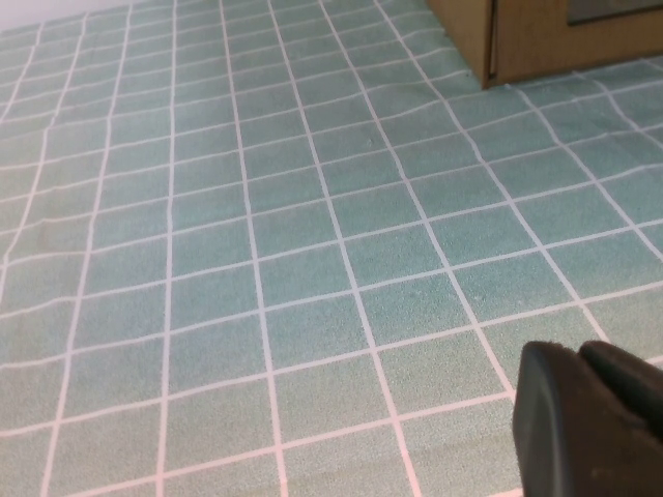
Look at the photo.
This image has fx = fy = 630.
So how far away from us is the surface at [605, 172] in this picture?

about 35.0 cm

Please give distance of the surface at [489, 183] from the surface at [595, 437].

about 28.9 cm

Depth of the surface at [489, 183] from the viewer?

about 35.8 cm

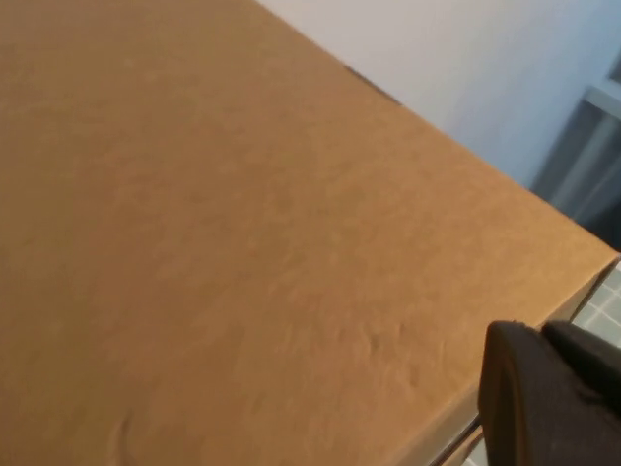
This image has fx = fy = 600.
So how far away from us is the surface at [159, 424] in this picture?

about 16.7 cm

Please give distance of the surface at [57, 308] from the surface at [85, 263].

about 2.0 cm

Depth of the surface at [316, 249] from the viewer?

about 22.9 cm

